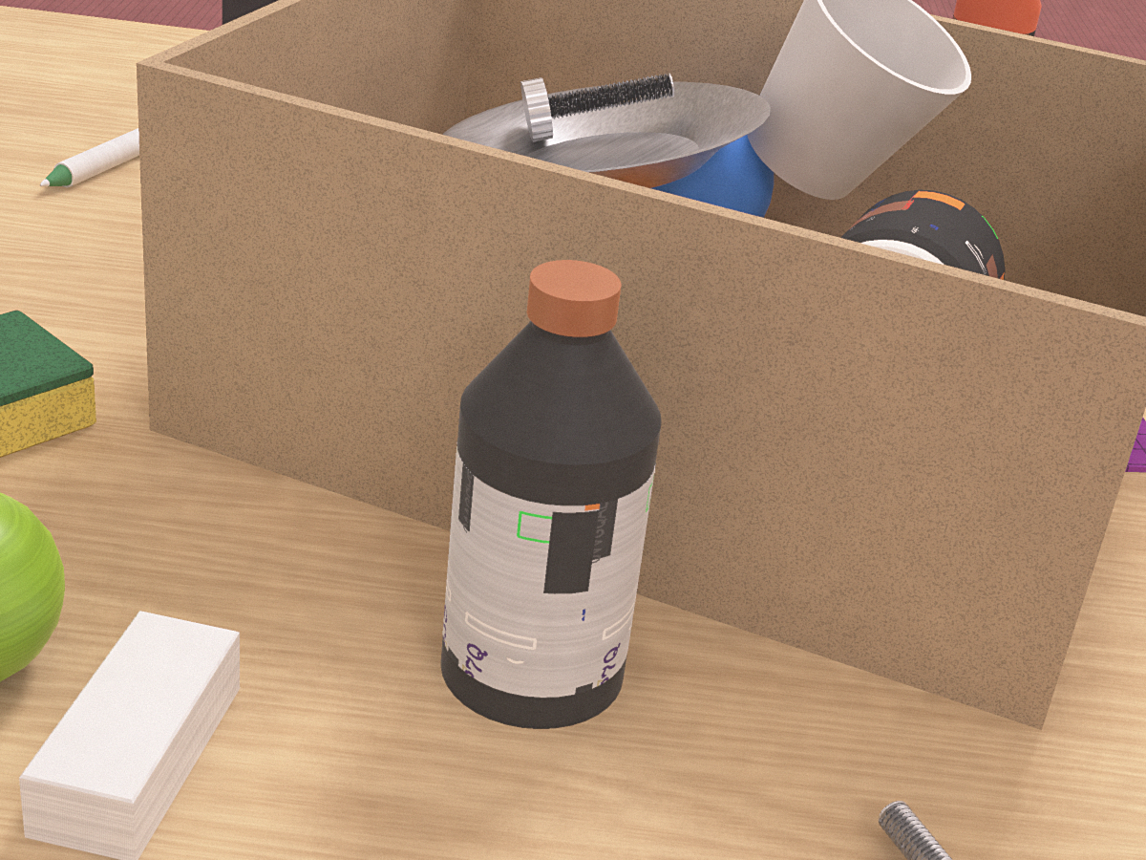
To grasp the bottle near [549, 510], the gripper must open about 6.7 cm.
The true length of the bottle near [549, 510], not its pixel size, is 17.0 cm.
Measured from the camera, the plate near [629, 133] is 79.9 cm away.
